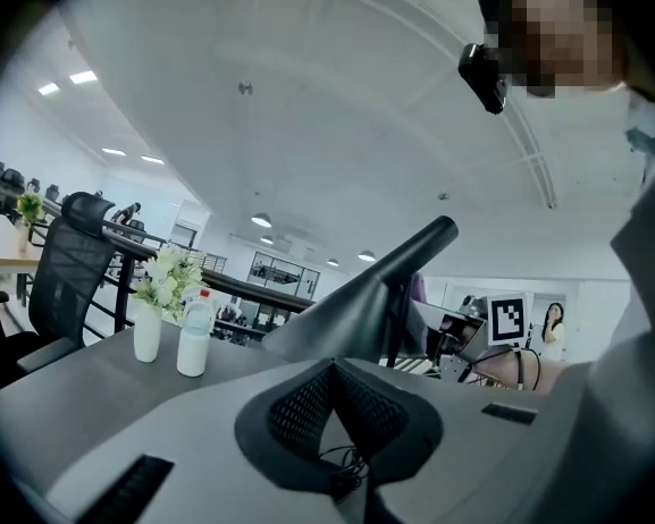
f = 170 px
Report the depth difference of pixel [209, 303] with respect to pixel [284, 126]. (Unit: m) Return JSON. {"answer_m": -2.03}
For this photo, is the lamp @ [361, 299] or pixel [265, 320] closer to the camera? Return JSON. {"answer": "lamp @ [361, 299]"}
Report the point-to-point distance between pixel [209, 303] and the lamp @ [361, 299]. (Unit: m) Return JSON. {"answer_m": 0.47}
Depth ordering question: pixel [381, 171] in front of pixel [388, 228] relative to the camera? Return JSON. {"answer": true}
